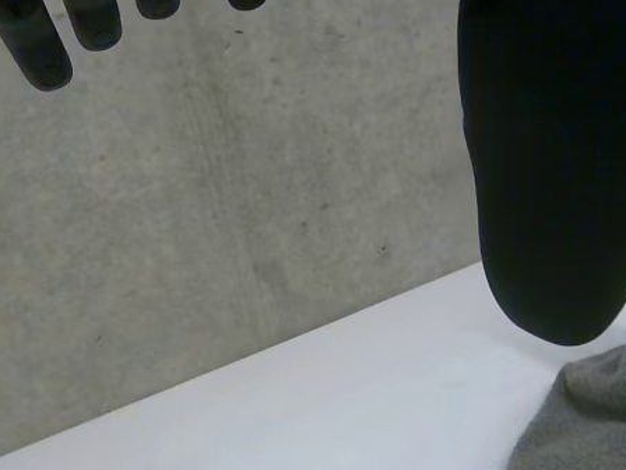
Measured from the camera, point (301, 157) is 75.7 centimeters away.
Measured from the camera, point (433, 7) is 80.1 centimeters away.
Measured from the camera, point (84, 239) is 65.7 centimeters away.
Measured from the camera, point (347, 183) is 79.1 centimeters away.
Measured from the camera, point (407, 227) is 84.3 centimeters away.
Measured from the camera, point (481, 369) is 60.9 centimeters away.
